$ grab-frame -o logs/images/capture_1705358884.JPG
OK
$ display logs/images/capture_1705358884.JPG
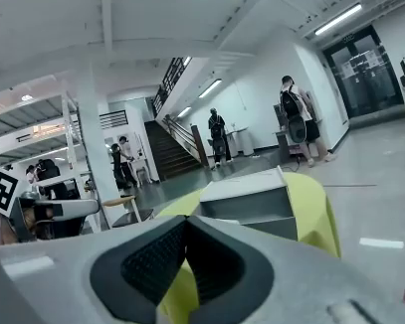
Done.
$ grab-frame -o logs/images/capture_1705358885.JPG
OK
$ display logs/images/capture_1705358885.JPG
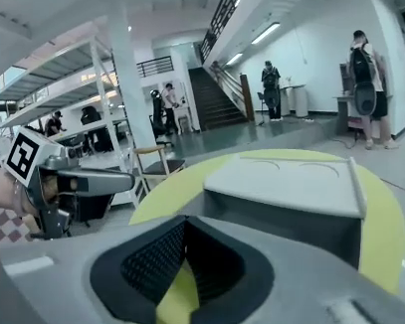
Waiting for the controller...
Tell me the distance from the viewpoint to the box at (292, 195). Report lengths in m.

Somewhere near 0.20 meters.

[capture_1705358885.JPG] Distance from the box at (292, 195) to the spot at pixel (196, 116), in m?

Close to 3.73 meters.

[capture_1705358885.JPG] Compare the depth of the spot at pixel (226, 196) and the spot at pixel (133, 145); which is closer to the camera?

Pretty sure it's the spot at pixel (226, 196).

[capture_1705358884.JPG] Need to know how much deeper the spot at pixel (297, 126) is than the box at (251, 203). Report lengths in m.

Depth difference is 1.96 meters.

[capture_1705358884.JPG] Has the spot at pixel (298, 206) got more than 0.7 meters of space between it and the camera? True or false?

False

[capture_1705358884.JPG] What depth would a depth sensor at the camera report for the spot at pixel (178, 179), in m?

I'd say 3.70 meters.

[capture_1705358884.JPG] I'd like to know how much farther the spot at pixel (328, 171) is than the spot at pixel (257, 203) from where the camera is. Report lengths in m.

By about 1.62 meters.

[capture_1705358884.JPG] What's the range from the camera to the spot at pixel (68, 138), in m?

Estimated at 1.11 meters.

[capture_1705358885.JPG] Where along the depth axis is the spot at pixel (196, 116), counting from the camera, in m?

It's about 3.71 meters away.

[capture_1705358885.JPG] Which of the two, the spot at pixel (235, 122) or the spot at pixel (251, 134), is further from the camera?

The spot at pixel (235, 122) lies farther out.

